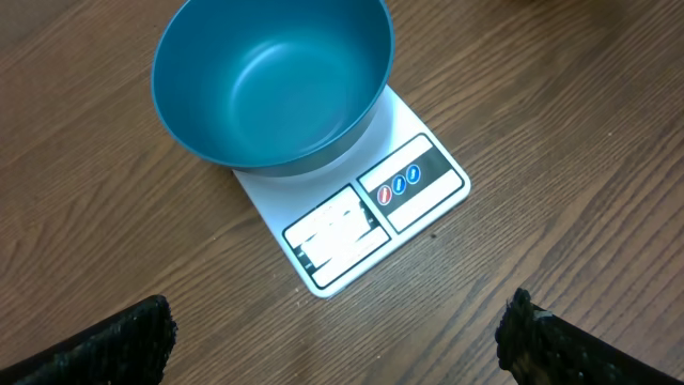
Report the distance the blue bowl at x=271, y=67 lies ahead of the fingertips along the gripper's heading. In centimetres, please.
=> 24.8 centimetres
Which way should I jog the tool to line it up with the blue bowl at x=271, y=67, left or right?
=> left
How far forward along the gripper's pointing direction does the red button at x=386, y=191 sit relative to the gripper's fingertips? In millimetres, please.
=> 178 millimetres
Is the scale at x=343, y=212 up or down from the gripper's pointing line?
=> down
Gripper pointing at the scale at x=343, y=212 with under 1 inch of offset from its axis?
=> no
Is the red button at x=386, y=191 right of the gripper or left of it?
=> right
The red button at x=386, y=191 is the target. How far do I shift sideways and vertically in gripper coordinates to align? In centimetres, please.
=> right 3.5 centimetres, down 4.8 centimetres
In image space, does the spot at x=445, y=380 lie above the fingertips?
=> no
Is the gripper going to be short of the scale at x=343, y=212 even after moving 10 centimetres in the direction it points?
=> yes
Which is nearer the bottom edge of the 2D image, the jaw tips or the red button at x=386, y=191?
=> the jaw tips
